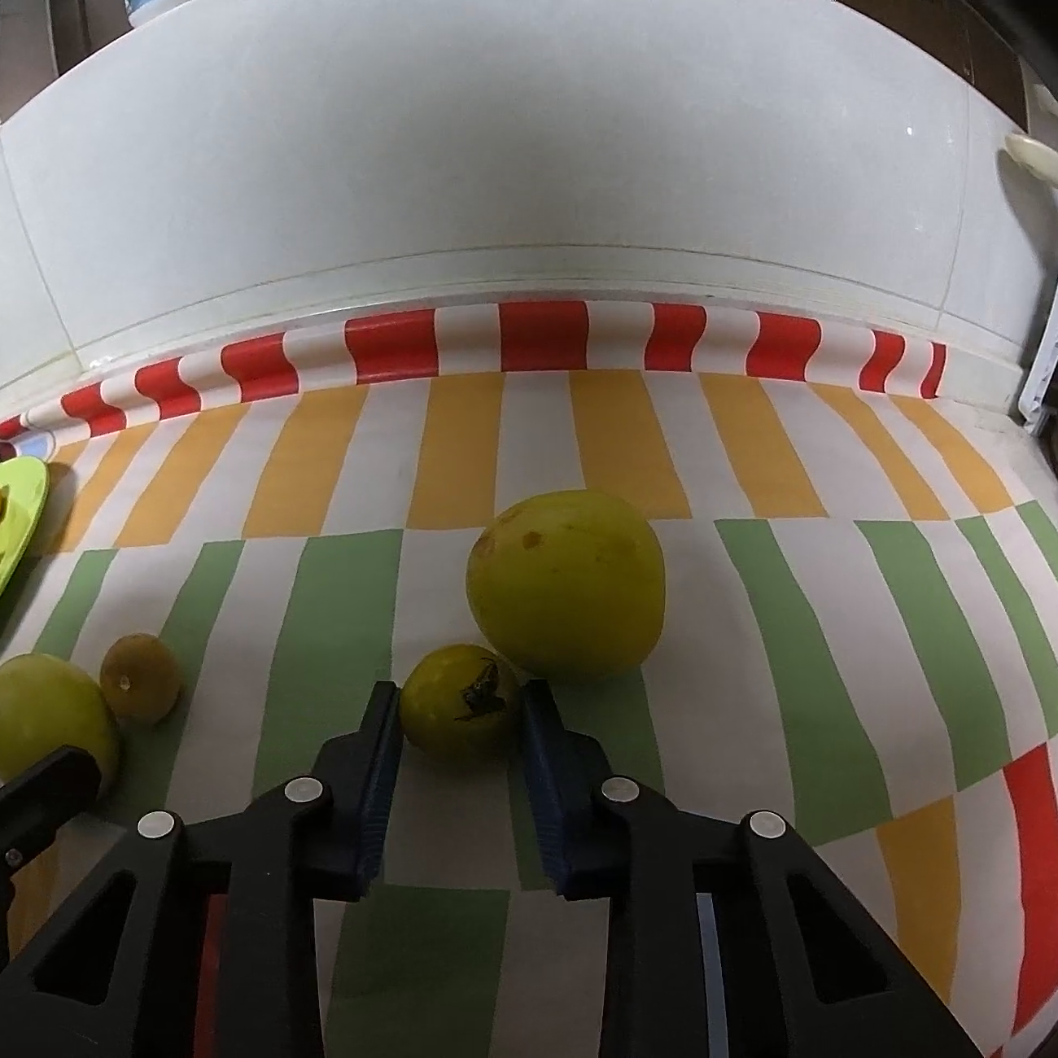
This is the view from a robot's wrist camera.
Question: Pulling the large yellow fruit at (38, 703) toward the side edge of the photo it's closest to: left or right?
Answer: left

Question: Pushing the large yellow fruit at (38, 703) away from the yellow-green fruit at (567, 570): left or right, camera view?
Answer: left

